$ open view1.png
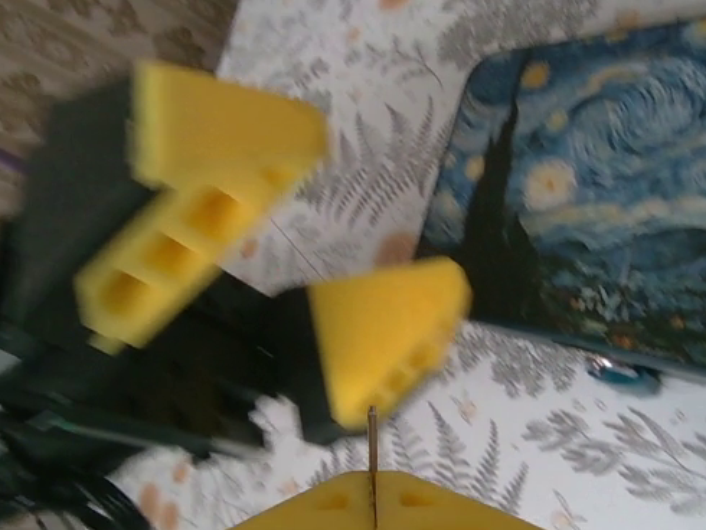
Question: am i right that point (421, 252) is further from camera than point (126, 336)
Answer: Yes

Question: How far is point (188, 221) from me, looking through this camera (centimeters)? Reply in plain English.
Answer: Approximately 10.7 cm.

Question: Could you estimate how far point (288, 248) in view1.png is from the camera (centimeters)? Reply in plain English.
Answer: 46.6 cm or so.

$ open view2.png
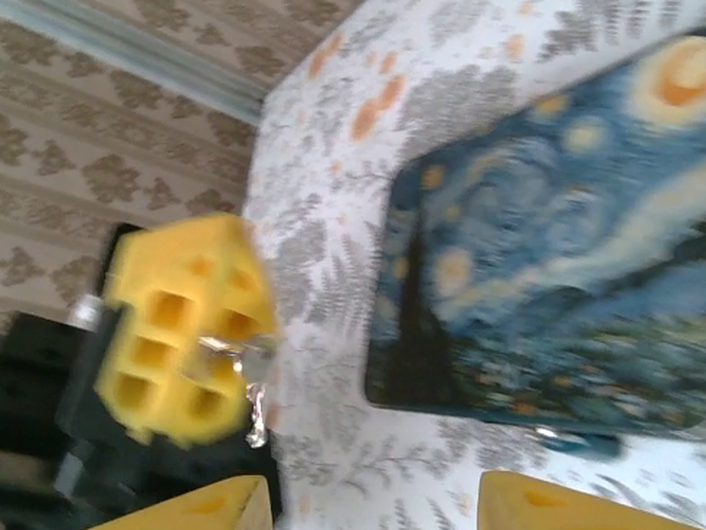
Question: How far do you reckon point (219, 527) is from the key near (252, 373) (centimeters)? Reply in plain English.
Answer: Straight line: 9.1 cm.

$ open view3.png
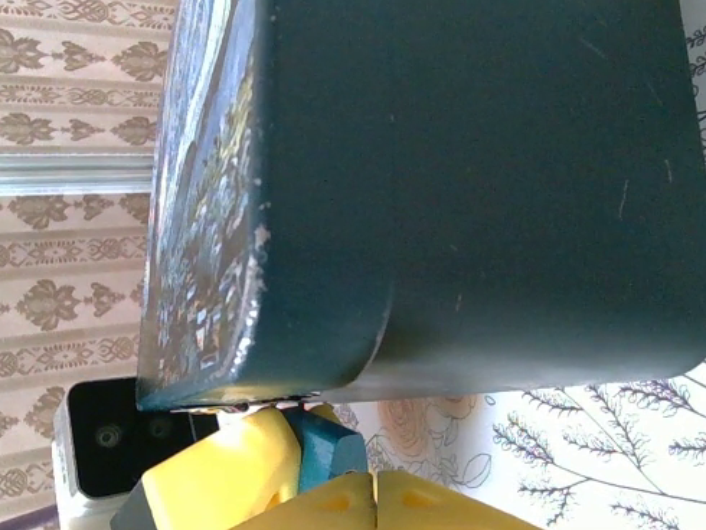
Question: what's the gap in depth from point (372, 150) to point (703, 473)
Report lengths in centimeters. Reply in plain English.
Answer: Estimated 4.9 cm.

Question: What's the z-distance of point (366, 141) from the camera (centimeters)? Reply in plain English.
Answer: It's roughly 6.2 cm from the lens.

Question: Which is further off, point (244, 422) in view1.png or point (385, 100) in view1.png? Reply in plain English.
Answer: Point (385, 100) in view1.png is deeper.

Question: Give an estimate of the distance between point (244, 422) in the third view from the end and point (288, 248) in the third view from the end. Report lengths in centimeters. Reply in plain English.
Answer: Roughly 28.3 cm.

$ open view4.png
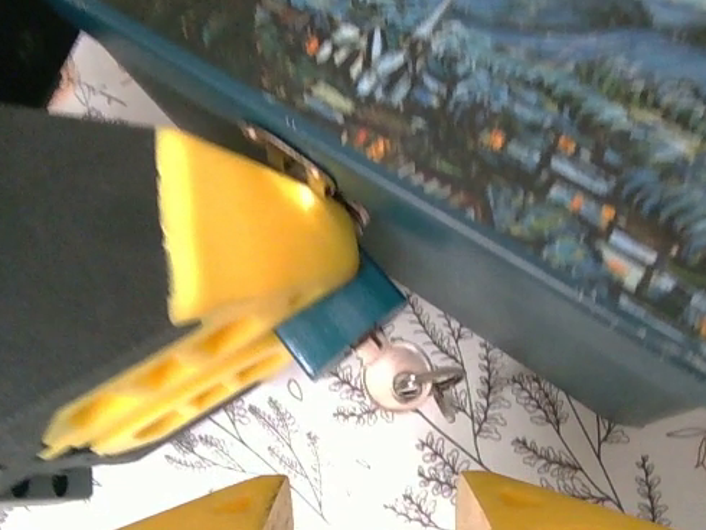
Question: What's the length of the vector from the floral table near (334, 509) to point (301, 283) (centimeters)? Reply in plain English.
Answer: Around 8.5 cm.

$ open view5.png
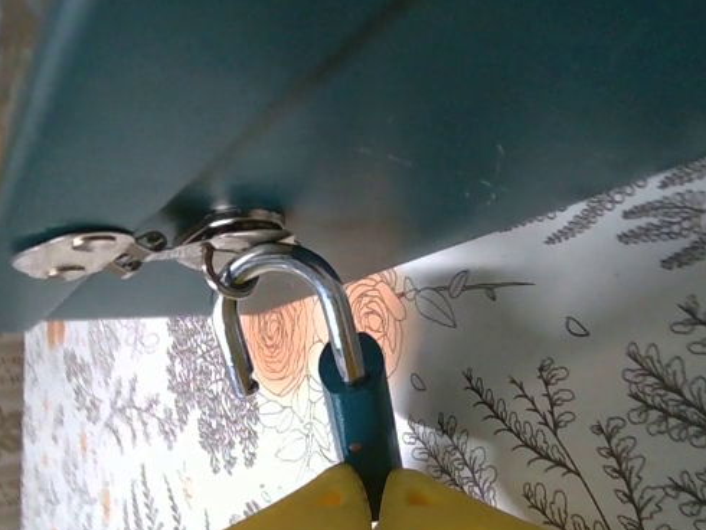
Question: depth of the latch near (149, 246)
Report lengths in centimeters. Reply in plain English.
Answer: Maybe 8.4 cm.

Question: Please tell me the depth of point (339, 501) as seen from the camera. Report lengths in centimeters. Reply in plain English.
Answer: About 7.9 cm from the camera.

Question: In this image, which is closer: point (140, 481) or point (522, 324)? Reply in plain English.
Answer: That would be point (522, 324).

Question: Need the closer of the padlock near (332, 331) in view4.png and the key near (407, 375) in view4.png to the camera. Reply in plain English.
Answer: Closer: the padlock

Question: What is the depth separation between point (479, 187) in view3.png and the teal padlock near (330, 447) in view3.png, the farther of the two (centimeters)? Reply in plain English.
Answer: 4.8 cm, approximately.

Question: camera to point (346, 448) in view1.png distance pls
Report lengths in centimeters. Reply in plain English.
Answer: Point (346, 448) in view1.png sits about 36.0 cm away.

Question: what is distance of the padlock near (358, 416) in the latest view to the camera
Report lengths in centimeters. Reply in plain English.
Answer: Its depth is about 9.1 cm.

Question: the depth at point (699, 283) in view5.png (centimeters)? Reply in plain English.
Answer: 7.2 cm.

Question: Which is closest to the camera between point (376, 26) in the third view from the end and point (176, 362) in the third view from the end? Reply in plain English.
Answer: Point (376, 26) in the third view from the end, by the look of it.

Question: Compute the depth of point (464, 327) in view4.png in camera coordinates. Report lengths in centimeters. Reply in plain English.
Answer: It's about 15.8 cm away.

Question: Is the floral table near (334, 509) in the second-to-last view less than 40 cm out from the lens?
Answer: Yes

